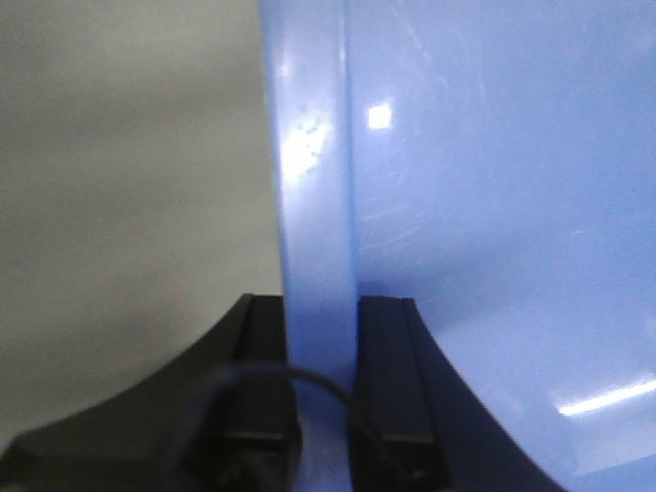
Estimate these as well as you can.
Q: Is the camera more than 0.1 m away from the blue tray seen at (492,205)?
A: yes
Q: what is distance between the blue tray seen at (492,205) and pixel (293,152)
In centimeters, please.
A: 7.5 cm
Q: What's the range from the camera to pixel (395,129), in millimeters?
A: 125 mm
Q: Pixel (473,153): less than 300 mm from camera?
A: yes
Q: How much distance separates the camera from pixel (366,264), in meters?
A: 0.133 m
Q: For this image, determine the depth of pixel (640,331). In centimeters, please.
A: 15.1 cm
